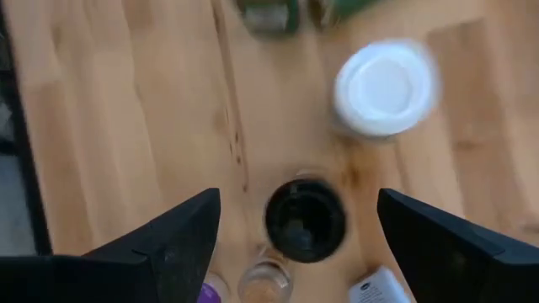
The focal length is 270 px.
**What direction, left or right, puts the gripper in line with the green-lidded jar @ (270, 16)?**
Left

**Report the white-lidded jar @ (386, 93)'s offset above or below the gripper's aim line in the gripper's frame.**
3.8 cm up

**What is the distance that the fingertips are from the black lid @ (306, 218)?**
3.2 cm

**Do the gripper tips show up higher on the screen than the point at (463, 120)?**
No

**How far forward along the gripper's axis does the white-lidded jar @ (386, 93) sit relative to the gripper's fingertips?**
3.1 cm

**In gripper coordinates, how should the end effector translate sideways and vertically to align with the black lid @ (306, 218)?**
0.5 cm right, 2.3 cm down

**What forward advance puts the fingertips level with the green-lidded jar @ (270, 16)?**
13.5 cm

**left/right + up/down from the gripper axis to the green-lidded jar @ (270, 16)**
1.4 cm left, 8.1 cm up

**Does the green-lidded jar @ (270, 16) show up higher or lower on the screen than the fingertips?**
Higher

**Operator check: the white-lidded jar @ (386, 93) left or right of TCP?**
Right

